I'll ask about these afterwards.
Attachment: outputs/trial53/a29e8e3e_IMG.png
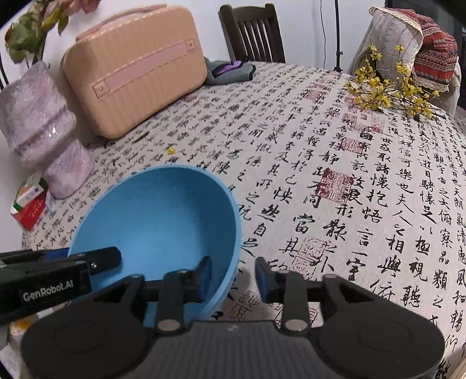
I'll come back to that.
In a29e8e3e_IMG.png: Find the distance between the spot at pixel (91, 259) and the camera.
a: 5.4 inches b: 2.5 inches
a
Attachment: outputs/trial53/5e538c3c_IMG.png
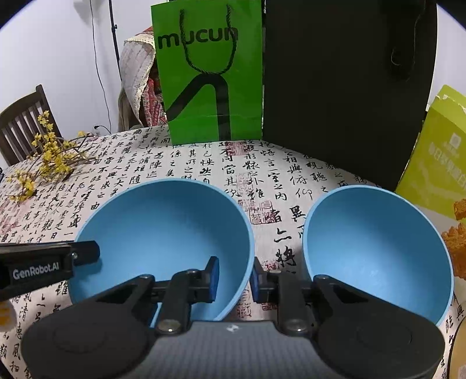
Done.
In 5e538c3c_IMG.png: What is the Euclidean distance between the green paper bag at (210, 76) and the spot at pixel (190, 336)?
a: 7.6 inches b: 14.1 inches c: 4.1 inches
b
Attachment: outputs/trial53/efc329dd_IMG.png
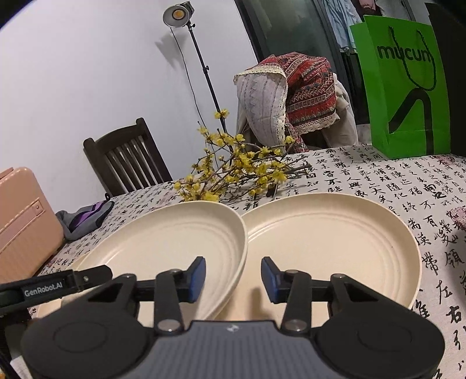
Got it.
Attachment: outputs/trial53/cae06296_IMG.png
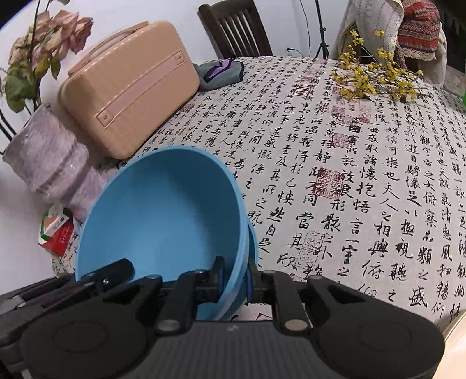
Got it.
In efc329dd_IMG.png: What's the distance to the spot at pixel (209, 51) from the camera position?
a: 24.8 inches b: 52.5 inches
b
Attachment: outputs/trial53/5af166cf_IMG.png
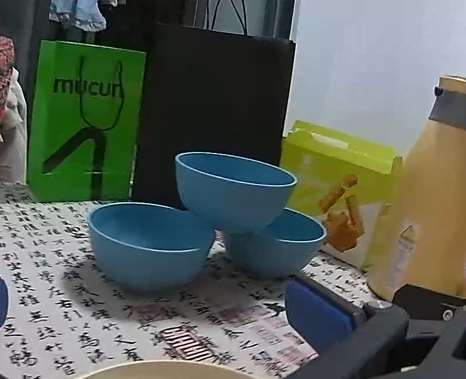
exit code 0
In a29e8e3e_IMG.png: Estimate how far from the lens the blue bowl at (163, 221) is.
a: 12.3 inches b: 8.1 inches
b
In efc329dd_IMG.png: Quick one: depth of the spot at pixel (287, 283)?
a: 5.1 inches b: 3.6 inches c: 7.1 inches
b
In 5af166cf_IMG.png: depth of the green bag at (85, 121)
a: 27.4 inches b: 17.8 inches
a
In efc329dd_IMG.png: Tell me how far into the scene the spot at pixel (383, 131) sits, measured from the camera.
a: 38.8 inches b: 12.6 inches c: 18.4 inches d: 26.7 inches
b
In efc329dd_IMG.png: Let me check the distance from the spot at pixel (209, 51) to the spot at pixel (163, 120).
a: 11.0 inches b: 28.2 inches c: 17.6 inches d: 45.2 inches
b
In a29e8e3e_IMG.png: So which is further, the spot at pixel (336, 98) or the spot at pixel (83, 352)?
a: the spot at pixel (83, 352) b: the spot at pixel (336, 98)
b
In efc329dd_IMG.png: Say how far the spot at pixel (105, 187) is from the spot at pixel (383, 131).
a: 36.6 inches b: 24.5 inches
a
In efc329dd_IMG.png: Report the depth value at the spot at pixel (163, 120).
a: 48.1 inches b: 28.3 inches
a
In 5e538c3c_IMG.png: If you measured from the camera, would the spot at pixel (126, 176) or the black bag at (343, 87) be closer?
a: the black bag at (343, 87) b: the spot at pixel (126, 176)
a
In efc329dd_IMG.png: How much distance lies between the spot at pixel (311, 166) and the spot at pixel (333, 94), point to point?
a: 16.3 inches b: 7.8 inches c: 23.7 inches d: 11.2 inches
c
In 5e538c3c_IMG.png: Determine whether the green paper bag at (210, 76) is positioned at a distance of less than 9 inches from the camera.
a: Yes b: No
b
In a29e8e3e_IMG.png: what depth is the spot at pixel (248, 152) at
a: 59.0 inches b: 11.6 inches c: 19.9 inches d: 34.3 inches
b
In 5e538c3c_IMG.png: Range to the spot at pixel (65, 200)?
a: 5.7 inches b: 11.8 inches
b
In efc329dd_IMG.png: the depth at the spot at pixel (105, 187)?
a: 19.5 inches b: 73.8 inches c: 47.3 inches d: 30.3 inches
d
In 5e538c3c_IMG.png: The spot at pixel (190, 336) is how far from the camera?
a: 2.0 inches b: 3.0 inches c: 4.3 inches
a
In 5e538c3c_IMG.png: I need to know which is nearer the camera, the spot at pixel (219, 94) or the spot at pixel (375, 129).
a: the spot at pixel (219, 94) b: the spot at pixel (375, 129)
b
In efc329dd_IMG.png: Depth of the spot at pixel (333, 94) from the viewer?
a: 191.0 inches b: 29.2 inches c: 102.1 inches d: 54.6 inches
b
